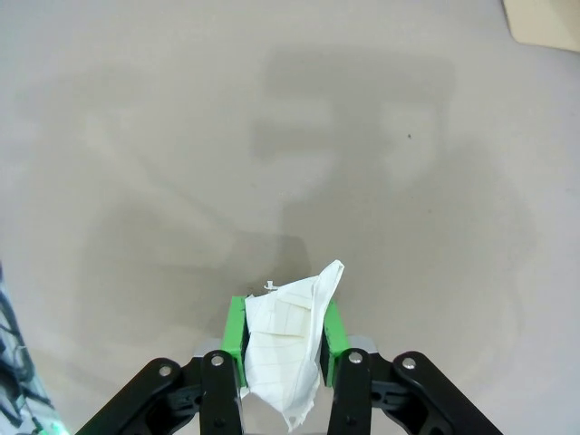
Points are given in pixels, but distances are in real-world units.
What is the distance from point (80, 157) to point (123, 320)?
97 mm

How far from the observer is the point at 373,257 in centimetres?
14.3

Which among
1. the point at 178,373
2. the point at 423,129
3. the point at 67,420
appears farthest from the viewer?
the point at 67,420

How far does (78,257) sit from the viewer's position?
165 millimetres

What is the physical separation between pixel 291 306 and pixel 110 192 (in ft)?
0.354

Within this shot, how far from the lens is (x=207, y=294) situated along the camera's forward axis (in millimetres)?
159

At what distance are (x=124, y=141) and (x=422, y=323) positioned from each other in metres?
0.172

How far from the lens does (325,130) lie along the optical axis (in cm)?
13.2

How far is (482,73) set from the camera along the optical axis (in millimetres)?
116

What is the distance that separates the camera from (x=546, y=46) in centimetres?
10.5

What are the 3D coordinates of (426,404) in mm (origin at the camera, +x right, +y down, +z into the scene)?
(39, 52, 79)

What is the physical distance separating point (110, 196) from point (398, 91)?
0.147 m

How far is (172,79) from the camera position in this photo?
133mm

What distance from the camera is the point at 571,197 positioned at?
0.122 metres

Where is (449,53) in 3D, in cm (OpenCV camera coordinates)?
(6.9, -7.4, 11.6)

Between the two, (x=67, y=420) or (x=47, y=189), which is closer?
(x=47, y=189)

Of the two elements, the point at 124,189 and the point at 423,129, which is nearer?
the point at 423,129

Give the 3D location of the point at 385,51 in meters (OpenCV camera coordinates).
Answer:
(0.040, -0.073, 0.120)

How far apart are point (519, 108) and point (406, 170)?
65mm

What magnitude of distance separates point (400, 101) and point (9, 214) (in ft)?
0.810

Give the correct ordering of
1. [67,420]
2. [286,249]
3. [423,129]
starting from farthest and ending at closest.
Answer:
[67,420]
[286,249]
[423,129]

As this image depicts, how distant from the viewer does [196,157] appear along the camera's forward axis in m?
0.141
